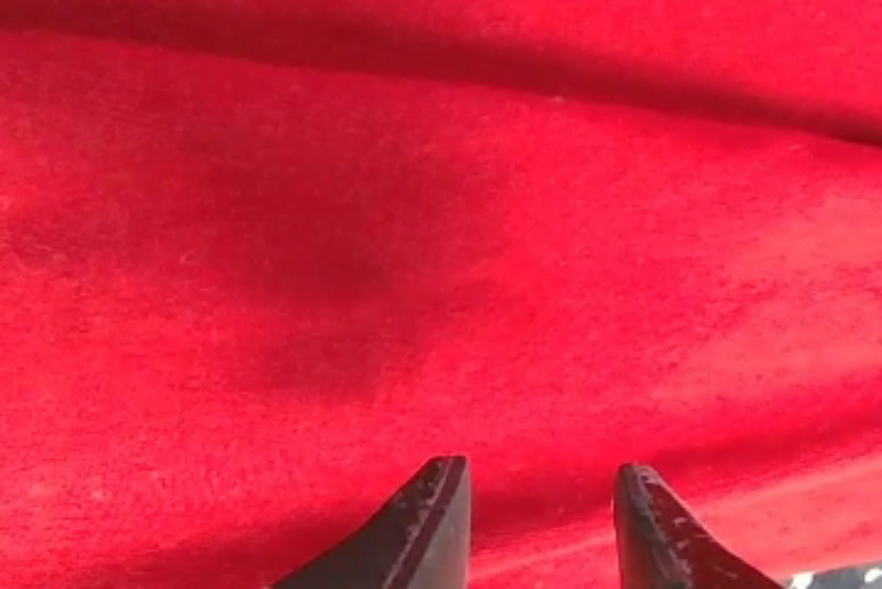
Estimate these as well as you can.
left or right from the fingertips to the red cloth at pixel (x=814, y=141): right
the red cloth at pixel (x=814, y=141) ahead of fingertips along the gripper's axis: 5.2 centimetres
